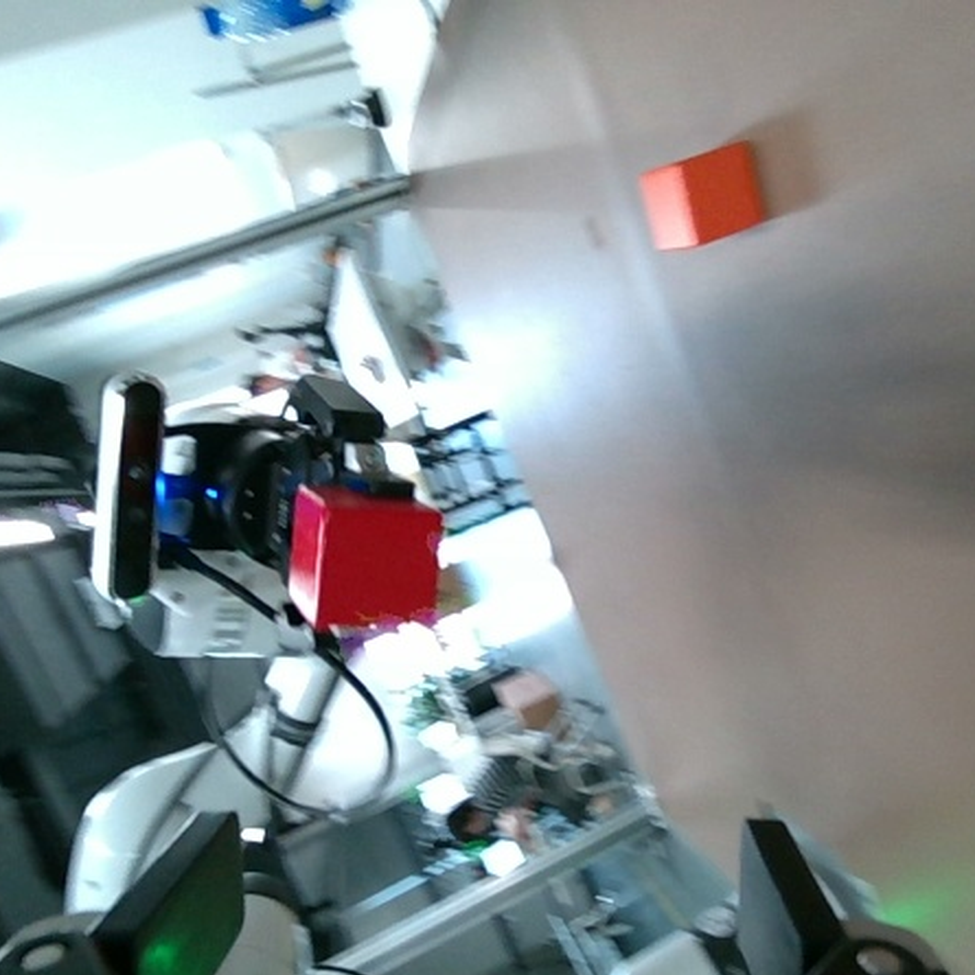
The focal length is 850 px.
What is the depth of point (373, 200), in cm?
133.2
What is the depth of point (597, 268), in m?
0.780
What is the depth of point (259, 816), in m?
0.675
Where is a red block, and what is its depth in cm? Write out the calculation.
Position in the image: (704, 198)
Endpoints: (650, 216), (756, 181)
Size in pixels = sqrt((756 - 650)^2 + (216 - 181)^2) = 112 px
Real size: about 6.7 cm
Distance = focal length * real size / size in pixels = 850 * 6.7 / 112 = 50.8 cm
